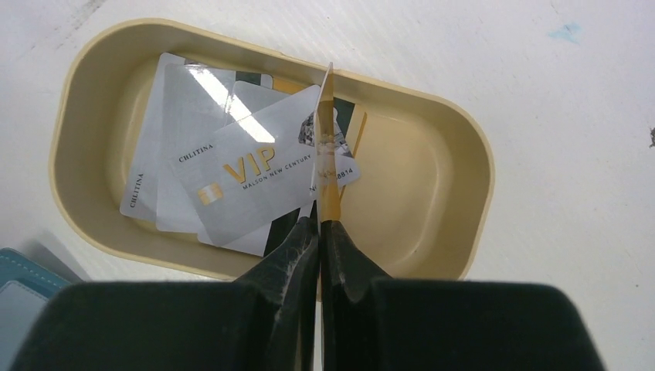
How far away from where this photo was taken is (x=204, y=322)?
32mm

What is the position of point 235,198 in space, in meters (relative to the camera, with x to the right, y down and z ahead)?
(-0.048, 0.008, 0.178)

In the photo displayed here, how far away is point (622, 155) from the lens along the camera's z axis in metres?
0.200

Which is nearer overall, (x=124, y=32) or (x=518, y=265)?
(x=124, y=32)

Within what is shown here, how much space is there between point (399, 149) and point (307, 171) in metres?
0.055

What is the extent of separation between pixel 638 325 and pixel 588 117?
139 mm

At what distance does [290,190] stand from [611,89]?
199 mm

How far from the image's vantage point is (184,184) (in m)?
0.175

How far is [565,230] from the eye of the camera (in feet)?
0.665

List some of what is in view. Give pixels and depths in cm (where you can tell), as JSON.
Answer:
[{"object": "oval tan tray", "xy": [479, 178], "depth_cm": 17.4}, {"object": "yellowish credit card", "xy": [327, 147]}, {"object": "card holder", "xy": [22, 279], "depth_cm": 16.9}]

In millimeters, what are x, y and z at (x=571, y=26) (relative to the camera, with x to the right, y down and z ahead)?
(143, -91, 190)

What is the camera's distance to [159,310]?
32mm

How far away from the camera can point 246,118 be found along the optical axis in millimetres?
176

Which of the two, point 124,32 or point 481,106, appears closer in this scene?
point 124,32

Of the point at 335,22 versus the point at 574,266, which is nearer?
the point at 335,22

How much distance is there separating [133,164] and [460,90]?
0.604 feet

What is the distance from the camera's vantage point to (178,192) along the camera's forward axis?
0.175 meters

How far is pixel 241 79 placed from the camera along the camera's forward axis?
0.175 m
